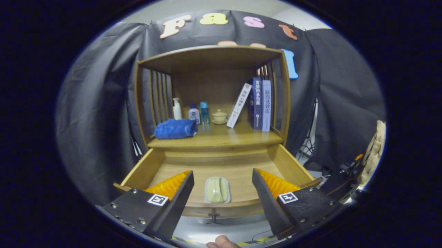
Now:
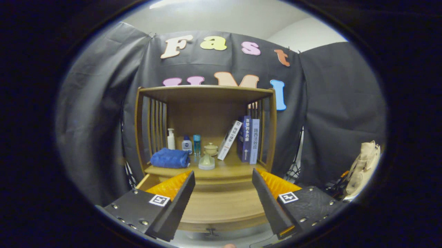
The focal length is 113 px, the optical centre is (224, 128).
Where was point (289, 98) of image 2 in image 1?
[301, 68]
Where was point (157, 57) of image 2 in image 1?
[157, 37]
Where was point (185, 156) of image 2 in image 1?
[191, 123]
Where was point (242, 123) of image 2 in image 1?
[252, 86]
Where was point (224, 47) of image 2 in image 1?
[225, 21]
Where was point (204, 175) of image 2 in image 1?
[211, 144]
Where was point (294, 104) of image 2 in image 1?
[306, 75]
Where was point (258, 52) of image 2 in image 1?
[262, 25]
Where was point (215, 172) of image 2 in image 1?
[224, 141]
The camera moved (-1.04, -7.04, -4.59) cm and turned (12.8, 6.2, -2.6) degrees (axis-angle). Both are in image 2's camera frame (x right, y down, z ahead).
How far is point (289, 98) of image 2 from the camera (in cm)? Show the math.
Same point in image 1: (301, 68)
Lens distortion: too large to triangulate
Depth by eye ≈ 87.4 cm
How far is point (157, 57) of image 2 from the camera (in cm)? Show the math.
Same point in image 1: (157, 37)
Lens distortion: too large to triangulate
Depth by eye ≈ 63.6 cm
